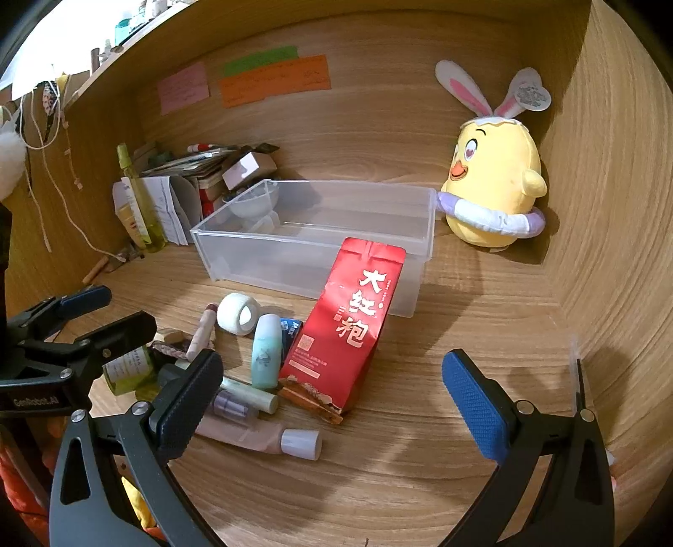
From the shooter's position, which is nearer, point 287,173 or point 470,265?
point 470,265

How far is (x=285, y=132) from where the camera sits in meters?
0.403

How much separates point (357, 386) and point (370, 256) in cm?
9.4

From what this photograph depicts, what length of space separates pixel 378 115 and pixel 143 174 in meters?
0.459

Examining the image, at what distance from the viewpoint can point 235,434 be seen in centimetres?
14.8

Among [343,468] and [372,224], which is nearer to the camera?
[343,468]

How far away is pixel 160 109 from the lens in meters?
0.398

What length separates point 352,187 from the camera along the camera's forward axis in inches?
13.15

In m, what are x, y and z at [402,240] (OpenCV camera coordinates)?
(0.096, -0.053, 0.341)

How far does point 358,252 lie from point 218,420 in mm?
166

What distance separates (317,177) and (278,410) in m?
0.391

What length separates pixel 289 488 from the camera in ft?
0.426

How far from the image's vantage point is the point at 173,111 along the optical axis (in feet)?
1.313

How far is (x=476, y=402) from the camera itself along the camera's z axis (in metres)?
0.074

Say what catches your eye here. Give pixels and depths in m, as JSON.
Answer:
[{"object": "red pouch", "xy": [351, 322], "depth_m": 0.184}, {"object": "bin", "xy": [294, 246], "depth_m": 0.229}]

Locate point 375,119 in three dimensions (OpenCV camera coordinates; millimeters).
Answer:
(70, -257, 355)

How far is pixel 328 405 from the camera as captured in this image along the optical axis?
0.519 ft

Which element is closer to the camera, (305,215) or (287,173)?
(305,215)
